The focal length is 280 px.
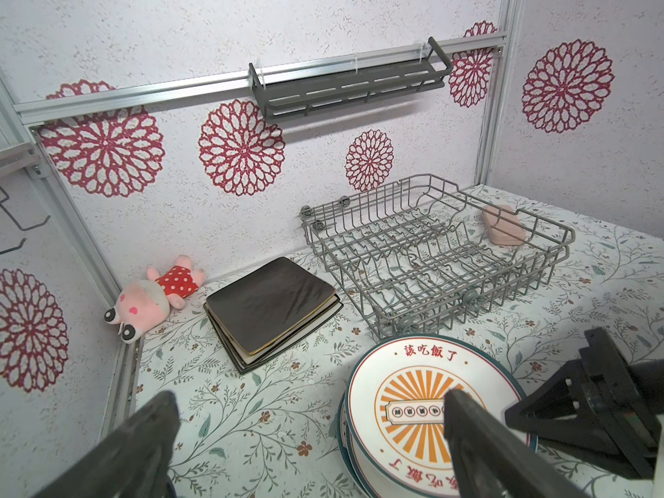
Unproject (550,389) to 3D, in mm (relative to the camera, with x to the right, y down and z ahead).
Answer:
(194, 117, 263)

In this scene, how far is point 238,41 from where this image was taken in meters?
0.569

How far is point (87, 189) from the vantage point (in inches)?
21.47

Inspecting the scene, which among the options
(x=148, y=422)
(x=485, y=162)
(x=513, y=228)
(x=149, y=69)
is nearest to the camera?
(x=148, y=422)

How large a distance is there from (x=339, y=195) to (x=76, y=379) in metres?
0.700

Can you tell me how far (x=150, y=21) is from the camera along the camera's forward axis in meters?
0.492

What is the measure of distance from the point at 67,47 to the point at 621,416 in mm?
829

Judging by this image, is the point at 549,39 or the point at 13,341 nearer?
the point at 13,341

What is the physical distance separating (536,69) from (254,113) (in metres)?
0.808

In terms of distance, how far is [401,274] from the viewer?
0.649 meters

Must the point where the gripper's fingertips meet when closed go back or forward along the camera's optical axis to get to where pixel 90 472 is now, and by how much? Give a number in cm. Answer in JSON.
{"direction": "back", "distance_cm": 4.3}

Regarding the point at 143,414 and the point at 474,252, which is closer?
the point at 143,414

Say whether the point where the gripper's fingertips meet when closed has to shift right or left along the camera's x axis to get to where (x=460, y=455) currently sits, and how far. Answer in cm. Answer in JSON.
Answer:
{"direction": "right", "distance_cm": 4.6}

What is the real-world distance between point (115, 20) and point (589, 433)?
808 mm

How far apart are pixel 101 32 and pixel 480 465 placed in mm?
729

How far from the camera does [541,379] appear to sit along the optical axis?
0.430 m

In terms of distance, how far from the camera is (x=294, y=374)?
1.539 feet

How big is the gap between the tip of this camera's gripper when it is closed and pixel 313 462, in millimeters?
341

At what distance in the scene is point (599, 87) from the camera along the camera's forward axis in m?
0.732

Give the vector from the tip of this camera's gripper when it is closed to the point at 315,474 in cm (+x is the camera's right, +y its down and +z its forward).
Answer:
(-1.5, 21.5, 25.7)

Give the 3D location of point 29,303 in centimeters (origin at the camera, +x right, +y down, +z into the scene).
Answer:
(-45.8, 7.7, 39.0)

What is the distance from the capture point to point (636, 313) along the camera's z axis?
512 mm

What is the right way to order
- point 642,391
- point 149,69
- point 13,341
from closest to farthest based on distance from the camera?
point 642,391
point 13,341
point 149,69

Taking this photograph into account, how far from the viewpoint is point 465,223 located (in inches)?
31.90

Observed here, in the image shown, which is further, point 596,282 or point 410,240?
point 410,240

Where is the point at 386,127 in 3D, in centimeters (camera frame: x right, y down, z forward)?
(15.5, -33.2, 82.3)

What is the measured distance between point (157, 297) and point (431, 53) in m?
0.878
